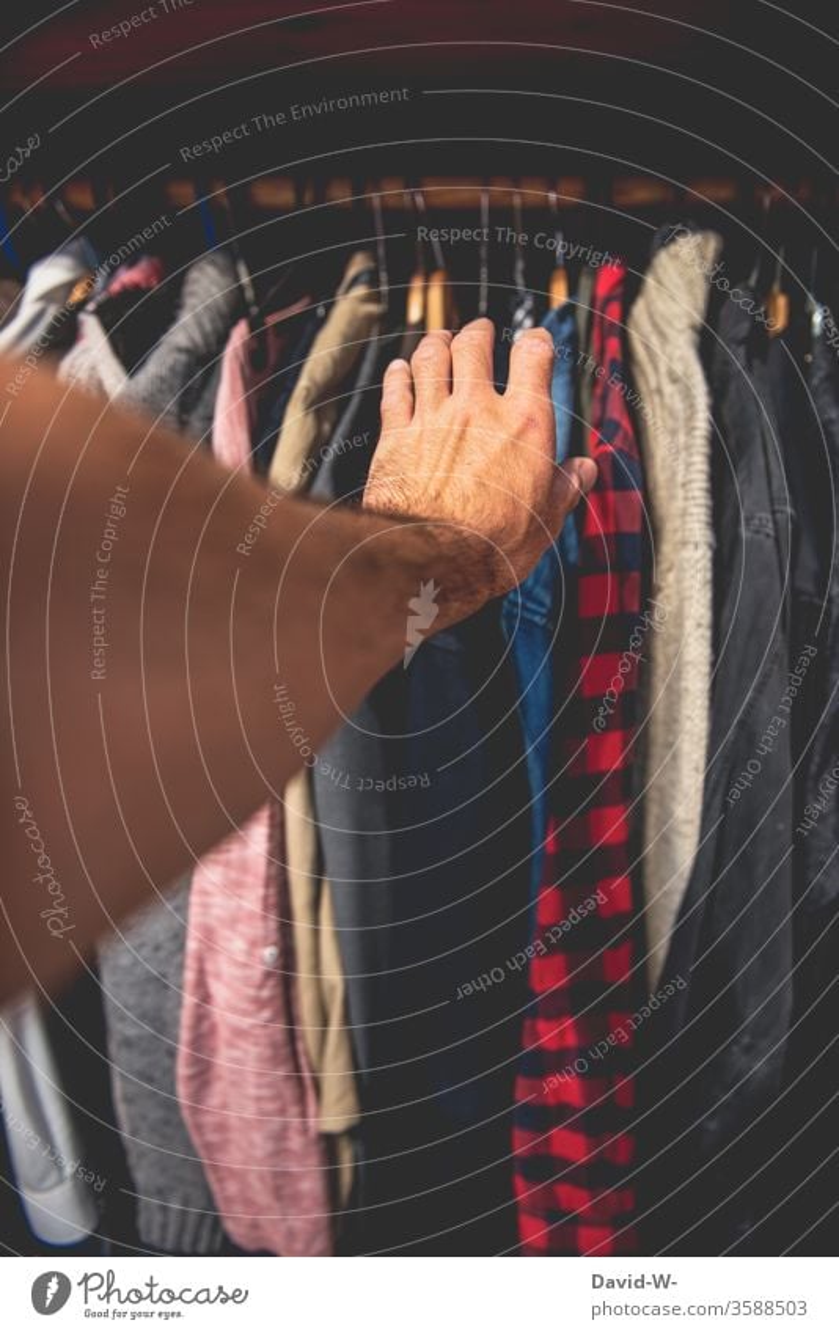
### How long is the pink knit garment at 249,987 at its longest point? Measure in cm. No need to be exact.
63 cm.

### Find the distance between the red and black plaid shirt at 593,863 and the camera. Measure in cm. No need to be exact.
Depth: 73 cm.

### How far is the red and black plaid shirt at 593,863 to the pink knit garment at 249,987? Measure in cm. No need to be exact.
It comes to 25 cm.

